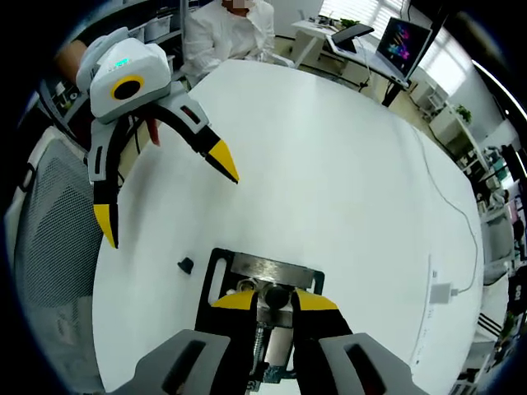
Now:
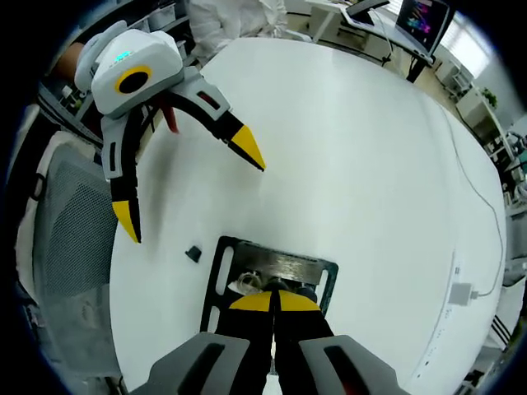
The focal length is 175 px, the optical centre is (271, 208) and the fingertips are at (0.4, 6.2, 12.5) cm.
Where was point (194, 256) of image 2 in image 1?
[186, 267]
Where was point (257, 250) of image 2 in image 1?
[252, 258]
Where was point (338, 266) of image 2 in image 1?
[323, 273]
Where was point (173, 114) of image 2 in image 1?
[156, 127]
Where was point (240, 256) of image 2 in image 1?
[238, 264]
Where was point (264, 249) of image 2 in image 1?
[258, 257]
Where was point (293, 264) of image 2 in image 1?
[285, 270]
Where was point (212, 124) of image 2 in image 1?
[192, 137]
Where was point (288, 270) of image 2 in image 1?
[281, 275]
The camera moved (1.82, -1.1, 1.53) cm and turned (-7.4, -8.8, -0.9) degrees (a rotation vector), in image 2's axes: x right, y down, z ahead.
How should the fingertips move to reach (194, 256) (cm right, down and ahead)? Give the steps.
In image 1: (186, 267)
Lens distortion: too large to triangulate
Depth ≈ 17.5 cm
Right of the camera ≈ -8.5 cm
Down from the camera ≈ 5.2 cm
Offset = (right, down, depth) − fingertips = (-8.5, 5.2, 17.5) − (0.4, 6.2, 12.5) = (-8.9, -1.0, 5.0) cm
If I closed now, would that point be between the fingertips? no
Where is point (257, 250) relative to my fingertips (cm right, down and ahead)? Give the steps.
In image 1: (252, 258)
Lens distortion: small
Without the rotation = (252, 258) rotated by (7.4, 8.8, 0.9) degrees = (279, 234)
Parallax in x = 279 − 257 = 22 px
Pixels from centre = 279 − 271 = 8 px
Depth = (focal length × move right − pixels from centre × move ahead) / parallax = (175 × 1.82 − 8 × 1.53) / 22 = (318.5 − 12.24) / 22 = 306.26 / 22 = 13.9 cm
Right of the camera = (x − centre x) × depth / focal length = (257 − 271) × 13.9 / 175 = -1.1 cm
Down from the camera = (y − centre y) × depth / focal length = (250 − 208) × 13.9 / 175 = 3.3 cm
Offset = (right, down, depth) − fingertips = (-1.1, 3.3, 13.9) − (0.4, 6.2, 12.5) = (-1.5, -2.9, 1.4) cm
If I closed now, would that point be between the fingertips? no
